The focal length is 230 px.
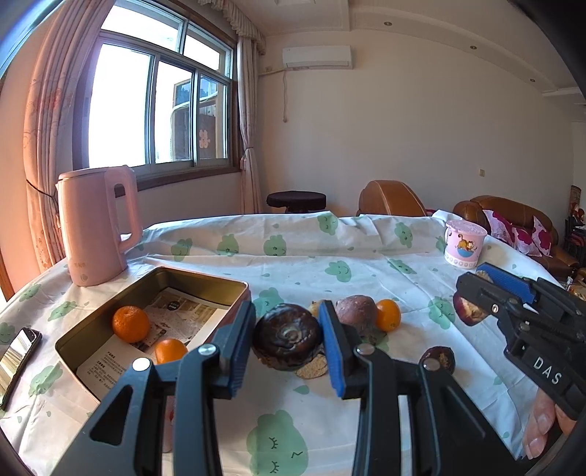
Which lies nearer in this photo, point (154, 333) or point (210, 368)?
point (210, 368)

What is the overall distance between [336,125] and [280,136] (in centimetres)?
65.3

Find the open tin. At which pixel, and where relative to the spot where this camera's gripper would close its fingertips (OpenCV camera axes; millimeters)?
(205, 281), offset (-102, 4, 136)

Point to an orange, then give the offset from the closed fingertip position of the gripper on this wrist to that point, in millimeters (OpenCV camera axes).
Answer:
(389, 315), offset (113, 36, 90)

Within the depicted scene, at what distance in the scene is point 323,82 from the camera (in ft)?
6.52

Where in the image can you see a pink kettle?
(93, 226)

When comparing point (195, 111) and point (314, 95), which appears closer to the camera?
point (195, 111)

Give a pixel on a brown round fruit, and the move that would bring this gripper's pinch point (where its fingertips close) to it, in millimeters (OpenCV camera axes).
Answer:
(355,311), offset (69, 25, 78)

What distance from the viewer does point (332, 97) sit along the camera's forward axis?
204.2cm

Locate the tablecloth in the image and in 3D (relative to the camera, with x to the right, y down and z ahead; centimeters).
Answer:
[329,263], at (7.7, 2.4, 39.2)

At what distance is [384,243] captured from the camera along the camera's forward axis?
0.43 m

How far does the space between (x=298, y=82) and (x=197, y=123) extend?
134.6 cm

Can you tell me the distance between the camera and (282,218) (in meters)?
0.46

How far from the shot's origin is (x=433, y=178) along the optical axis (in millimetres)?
2075

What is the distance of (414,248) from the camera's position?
0.43 m

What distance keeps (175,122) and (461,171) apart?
9.838 ft

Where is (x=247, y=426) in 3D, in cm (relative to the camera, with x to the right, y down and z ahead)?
(-3.0, 13.4, 13.0)

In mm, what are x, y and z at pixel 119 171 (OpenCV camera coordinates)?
(-299, -141, 301)

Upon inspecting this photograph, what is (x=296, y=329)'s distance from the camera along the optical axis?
104mm

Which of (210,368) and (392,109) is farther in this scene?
(392,109)

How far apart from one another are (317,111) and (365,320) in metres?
2.55

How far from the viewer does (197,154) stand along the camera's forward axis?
165.4cm
